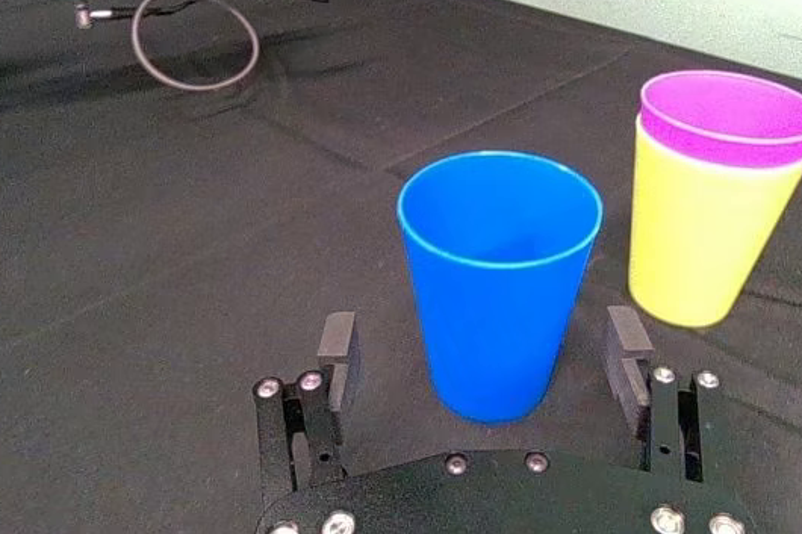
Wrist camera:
Input: dist the purple cup at x=734, y=120 to the blue cup at x=500, y=226?
Output: Just about 110 mm.
Input: Does the blue cup at x=500, y=226 fit in 90 mm of space side to side?
Output: yes
Input: How long would the blue cup at x=500, y=226 be if I held it up to a ruler?
Output: Approximately 93 mm.
